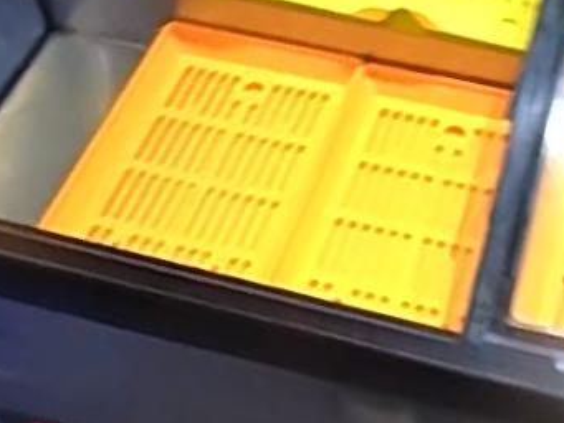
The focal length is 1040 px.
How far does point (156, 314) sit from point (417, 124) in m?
0.350

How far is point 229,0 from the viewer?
3.428 ft

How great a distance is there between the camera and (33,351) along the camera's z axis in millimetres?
904

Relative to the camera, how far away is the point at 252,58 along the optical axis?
3.505 feet

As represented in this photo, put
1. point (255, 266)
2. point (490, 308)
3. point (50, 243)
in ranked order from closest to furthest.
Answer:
point (490, 308), point (50, 243), point (255, 266)

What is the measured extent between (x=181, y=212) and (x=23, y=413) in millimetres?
246

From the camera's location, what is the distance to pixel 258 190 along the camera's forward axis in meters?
0.983

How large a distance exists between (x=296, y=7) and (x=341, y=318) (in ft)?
1.259

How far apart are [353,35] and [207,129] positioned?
16.8 cm

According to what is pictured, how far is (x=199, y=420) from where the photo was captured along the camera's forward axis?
3.051 ft

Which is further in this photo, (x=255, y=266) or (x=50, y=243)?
(x=255, y=266)

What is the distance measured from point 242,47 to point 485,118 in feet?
0.836

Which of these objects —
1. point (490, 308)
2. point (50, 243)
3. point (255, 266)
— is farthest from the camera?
point (255, 266)

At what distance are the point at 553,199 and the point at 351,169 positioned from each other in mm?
190

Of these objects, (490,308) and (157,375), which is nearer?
(490,308)

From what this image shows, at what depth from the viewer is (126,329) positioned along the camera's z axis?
2.688ft

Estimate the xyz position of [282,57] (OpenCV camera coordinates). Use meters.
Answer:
(0.001, -0.154, 1.058)

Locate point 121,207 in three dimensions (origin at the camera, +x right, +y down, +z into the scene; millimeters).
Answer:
(-145, -3, 978)

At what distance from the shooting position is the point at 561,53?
76.9cm

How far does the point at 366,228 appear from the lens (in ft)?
3.094

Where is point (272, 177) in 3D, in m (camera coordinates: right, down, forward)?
(-0.008, -0.031, 0.989)

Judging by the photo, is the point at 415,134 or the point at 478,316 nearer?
the point at 478,316

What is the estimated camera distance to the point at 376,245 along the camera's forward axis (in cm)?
93.3
